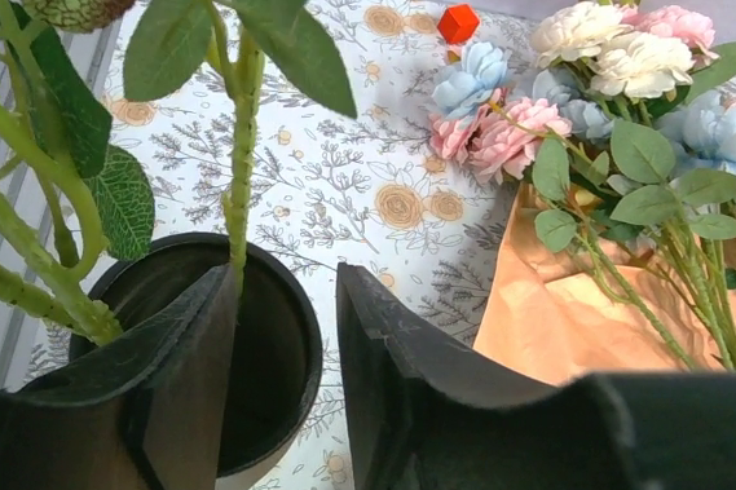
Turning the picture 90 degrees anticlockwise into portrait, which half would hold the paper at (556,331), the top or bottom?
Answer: top
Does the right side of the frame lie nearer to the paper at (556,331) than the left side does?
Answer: yes
